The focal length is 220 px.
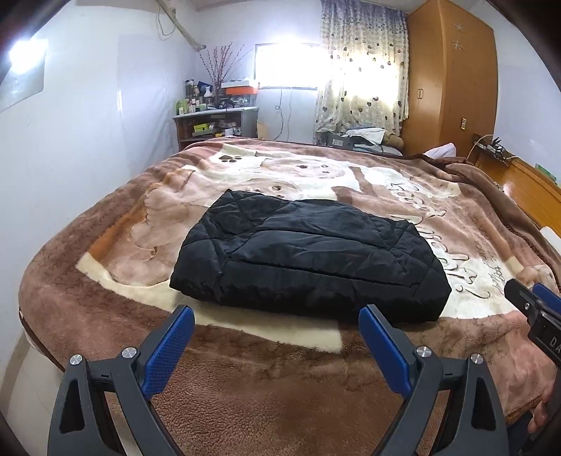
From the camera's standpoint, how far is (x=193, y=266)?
358mm

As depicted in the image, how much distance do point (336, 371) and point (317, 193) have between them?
1.939 ft

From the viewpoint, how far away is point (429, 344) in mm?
300

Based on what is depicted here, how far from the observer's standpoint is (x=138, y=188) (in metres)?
0.639

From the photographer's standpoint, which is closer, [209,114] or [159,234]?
[159,234]

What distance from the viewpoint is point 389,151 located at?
1577 mm

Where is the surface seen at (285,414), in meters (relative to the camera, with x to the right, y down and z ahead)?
(0.009, 0.208, 0.207)

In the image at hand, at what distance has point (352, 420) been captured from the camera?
0.654ft

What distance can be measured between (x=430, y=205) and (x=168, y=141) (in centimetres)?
207.5

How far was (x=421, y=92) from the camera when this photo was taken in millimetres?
1134

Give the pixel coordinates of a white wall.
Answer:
(70, 158)

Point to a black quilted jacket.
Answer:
[309, 260]

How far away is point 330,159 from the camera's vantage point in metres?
1.107

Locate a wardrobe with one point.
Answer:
(452, 81)

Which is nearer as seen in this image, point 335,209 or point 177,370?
point 177,370

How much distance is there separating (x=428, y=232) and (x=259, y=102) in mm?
2023

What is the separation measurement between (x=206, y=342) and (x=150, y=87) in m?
1.936

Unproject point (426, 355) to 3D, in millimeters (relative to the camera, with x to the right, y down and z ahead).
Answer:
(59, 44, 63)

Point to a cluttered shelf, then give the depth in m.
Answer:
(214, 123), 1.793 m

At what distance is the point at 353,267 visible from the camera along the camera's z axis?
0.333 metres

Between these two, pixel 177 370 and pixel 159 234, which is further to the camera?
pixel 159 234
